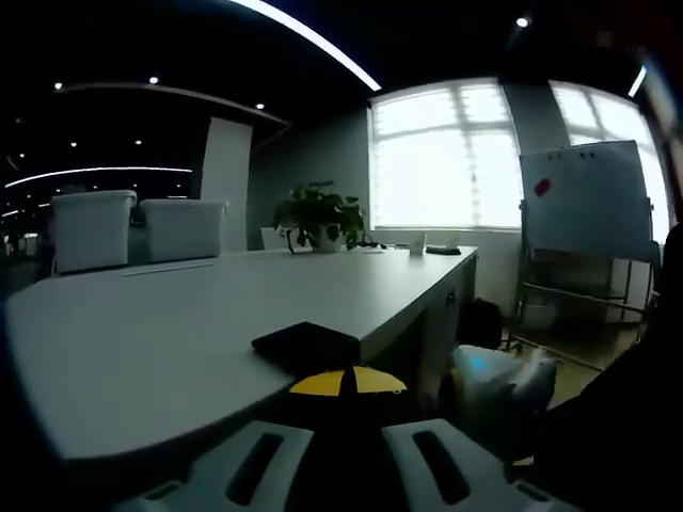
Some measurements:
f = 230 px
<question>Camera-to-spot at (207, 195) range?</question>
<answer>2.78 m.</answer>
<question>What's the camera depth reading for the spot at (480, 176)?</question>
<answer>1.95 m.</answer>
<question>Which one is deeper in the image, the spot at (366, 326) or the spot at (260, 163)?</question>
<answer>The spot at (260, 163).</answer>
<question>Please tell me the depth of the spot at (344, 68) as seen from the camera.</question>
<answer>2.28 m.</answer>
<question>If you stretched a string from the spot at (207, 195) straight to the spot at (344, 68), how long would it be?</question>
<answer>2.70 m.</answer>
